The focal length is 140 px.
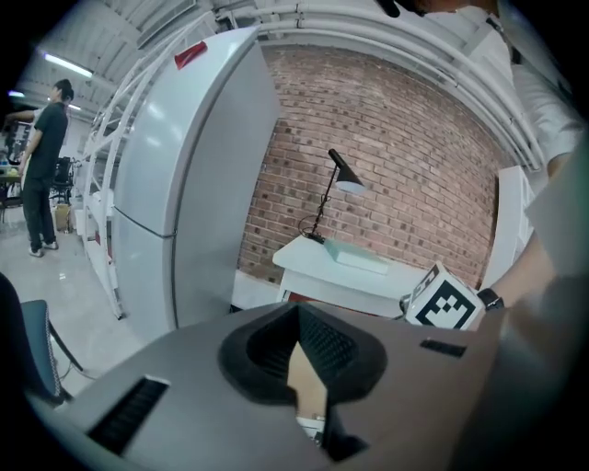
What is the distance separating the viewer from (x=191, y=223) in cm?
41.1

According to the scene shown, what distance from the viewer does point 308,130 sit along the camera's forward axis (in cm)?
78.6

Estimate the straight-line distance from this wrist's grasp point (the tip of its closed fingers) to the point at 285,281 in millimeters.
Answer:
230

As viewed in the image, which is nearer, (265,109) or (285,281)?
(285,281)

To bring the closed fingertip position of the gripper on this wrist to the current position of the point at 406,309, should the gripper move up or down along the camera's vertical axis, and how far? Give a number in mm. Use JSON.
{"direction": "down", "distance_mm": 51}

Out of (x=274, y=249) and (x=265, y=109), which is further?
(x=274, y=249)

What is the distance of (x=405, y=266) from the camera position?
0.68 m

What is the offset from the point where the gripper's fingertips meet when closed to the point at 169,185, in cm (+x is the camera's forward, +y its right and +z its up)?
(17.2, -34.1, 18.5)

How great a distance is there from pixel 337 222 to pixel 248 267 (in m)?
0.67

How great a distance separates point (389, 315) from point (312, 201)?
0.70 m

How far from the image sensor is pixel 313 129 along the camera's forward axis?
2.565ft

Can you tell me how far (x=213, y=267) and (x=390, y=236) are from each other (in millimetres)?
1032

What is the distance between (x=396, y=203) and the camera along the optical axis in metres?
0.76

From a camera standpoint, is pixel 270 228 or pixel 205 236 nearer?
pixel 205 236

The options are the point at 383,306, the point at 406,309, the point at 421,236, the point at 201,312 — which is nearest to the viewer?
the point at 406,309

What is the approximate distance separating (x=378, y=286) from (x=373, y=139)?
3.088 feet

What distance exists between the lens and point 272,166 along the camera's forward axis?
841mm

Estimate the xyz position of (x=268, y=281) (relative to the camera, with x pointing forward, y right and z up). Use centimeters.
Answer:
(91.8, -18.7, -31.9)

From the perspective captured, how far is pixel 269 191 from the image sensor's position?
0.86 meters

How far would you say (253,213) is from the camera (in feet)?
2.91

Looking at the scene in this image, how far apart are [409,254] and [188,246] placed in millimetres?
1203

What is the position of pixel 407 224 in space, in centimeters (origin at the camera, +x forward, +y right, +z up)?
(76.6, 73.3, 6.5)

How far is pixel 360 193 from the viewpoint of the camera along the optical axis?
791mm

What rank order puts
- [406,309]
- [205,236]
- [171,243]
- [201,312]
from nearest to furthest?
[406,309] < [171,243] < [205,236] < [201,312]

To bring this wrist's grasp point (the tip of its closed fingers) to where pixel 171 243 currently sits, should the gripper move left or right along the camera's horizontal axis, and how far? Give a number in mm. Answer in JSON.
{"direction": "left", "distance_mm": 387}

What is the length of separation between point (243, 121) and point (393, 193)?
3.012 feet

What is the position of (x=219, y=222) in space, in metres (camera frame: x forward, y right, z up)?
(0.567, -0.335, 0.056)
